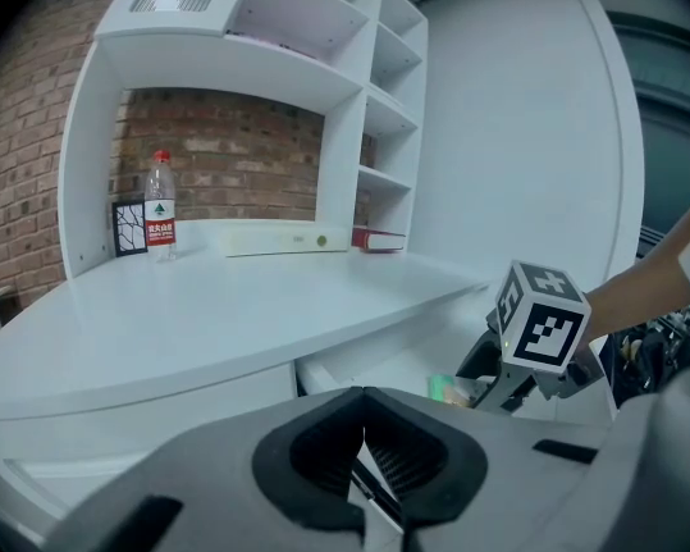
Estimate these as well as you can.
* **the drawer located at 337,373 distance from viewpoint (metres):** 0.240
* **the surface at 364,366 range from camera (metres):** 0.273
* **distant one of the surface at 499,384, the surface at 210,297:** surface at 210,297
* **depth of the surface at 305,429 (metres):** 0.057
